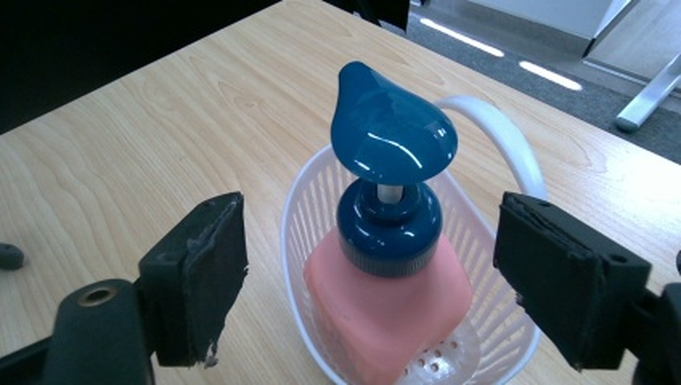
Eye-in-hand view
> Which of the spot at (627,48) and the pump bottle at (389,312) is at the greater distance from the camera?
spot at (627,48)
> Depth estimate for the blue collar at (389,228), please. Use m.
0.115
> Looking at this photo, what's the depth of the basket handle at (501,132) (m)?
0.123
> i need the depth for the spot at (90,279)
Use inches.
10.3
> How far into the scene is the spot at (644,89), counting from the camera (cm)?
114.7
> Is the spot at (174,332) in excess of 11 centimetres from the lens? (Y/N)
N
